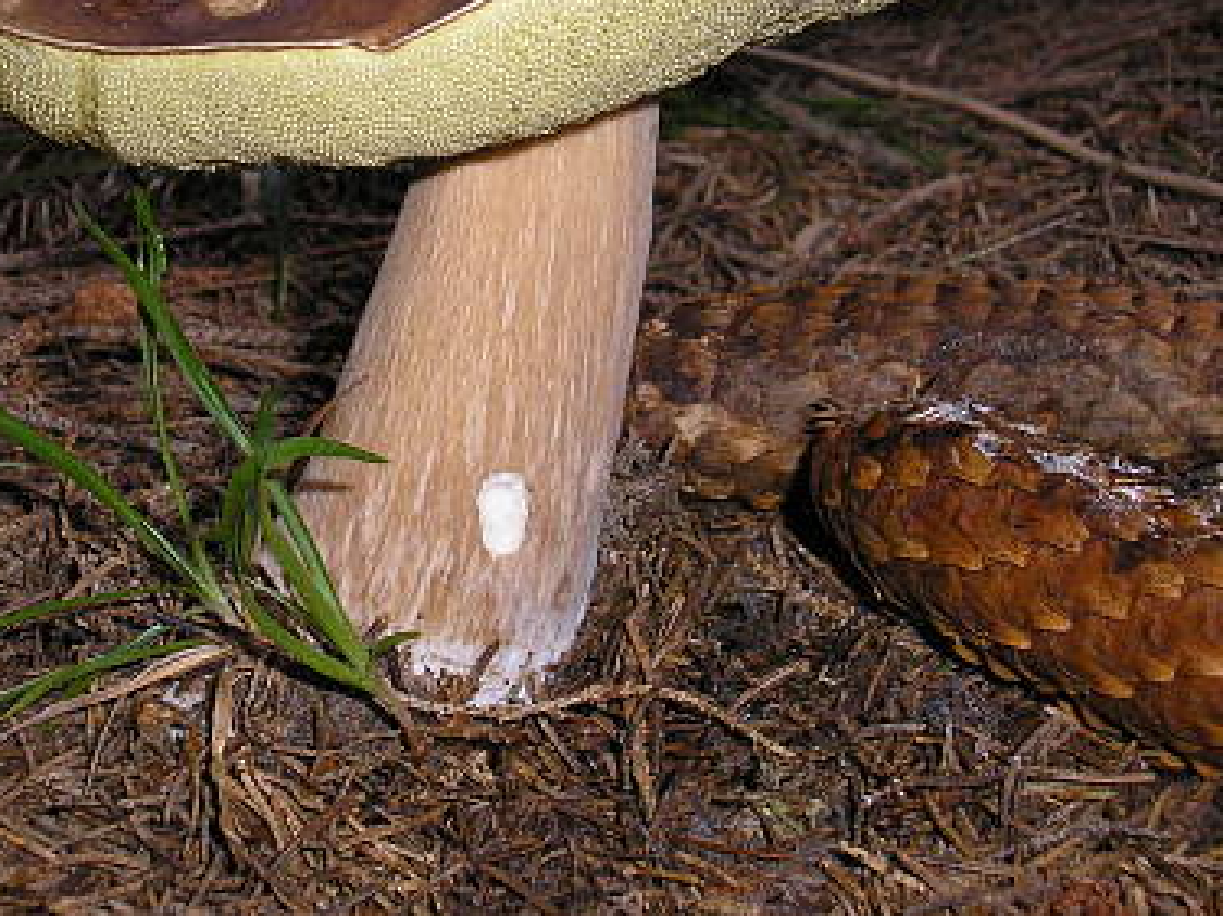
1. Give me the range from the camera to the white mushroom stem at (490, 399). Roughly is fine. Spell it out.
Twenty-six centimetres.
2. Check whether the white mushroom stem at (490, 399) measures more than 5 centimetres from side to side.
No.
